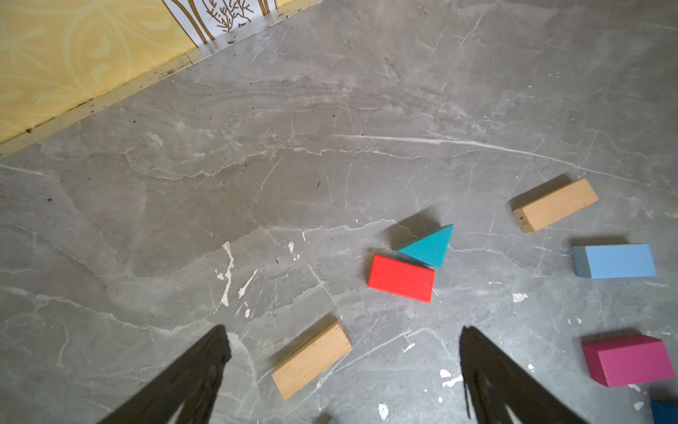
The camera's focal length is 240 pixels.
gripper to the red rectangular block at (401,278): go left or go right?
right
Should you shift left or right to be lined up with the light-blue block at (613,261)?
right
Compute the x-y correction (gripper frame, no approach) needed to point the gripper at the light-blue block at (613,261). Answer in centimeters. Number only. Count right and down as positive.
(25.6, 5.5)
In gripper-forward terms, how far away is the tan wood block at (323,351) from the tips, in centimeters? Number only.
7.6
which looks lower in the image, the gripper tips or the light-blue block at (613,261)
the gripper tips
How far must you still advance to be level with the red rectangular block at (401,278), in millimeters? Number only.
110
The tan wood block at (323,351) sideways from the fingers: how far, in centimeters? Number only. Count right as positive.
-1.5
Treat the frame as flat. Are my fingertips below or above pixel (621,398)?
above
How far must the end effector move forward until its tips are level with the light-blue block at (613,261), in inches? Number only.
4.5
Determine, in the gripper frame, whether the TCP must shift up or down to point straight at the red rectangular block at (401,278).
down
